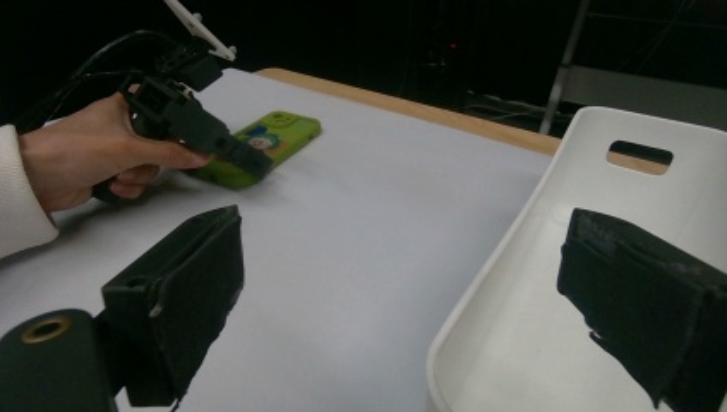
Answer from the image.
sensor-to-surface at (400,124) distance = 48 centimeters
the surface at (297,294) minus the surface at (285,359) depth = 4 centimeters
viewer distance to the surface at (498,191) = 36 centimeters
the surface at (182,363) depth from viewpoint = 7 centimeters
camera depth of the surface at (295,306) = 25 centimeters
depth of the surface at (396,143) = 44 centimeters
distance the surface at (297,294) to the surface at (396,143) = 24 centimeters
the surface at (182,363) ↔ the surface at (400,124) distance = 44 centimeters
